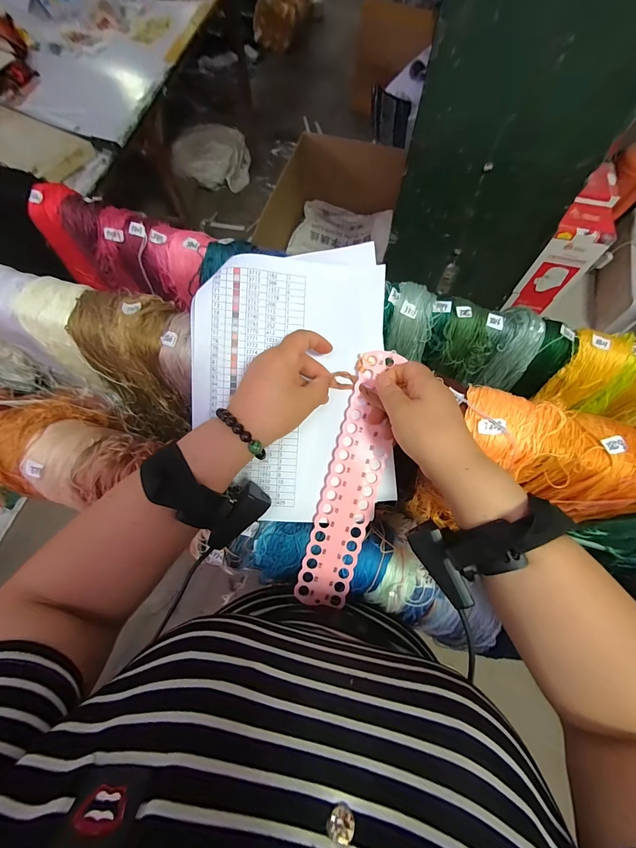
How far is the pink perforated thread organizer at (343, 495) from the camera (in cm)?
37.9
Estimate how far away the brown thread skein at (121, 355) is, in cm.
49.3
